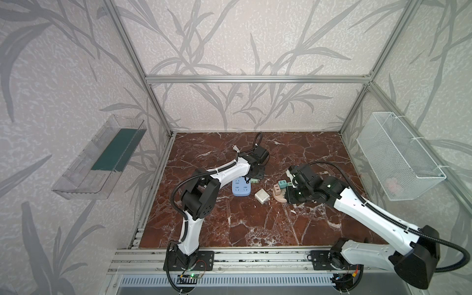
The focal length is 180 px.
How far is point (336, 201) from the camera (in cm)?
51.1
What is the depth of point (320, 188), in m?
0.536
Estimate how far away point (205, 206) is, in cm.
51.7
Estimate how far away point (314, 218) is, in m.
0.871
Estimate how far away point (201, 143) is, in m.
1.186
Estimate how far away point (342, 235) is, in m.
0.823
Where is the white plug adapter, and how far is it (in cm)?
(261, 195), 91.5 cm
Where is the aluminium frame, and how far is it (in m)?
(209, 261), 0.745 m
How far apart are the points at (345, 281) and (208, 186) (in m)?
0.689
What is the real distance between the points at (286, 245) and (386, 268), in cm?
37.7
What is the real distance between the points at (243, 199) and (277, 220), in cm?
19.6
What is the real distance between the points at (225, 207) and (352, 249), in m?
0.553
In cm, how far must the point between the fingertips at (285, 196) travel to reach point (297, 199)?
10.7
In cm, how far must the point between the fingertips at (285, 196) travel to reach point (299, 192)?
13.5
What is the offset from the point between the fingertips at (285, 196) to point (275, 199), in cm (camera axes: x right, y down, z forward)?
-2.2, 5.5, 14.5
